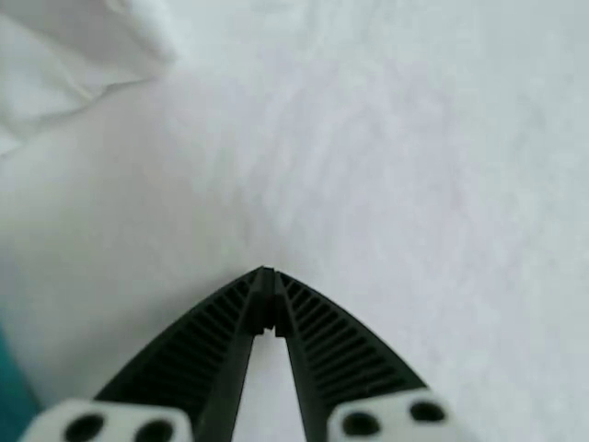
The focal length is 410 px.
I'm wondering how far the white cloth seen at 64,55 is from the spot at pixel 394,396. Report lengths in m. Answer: 0.127 m
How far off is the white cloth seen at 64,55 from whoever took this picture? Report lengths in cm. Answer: 12.3 cm
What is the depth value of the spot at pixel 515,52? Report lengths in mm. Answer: 141 mm
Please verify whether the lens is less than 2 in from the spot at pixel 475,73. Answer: no
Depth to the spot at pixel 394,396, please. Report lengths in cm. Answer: 7.7 cm
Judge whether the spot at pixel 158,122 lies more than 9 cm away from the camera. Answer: yes
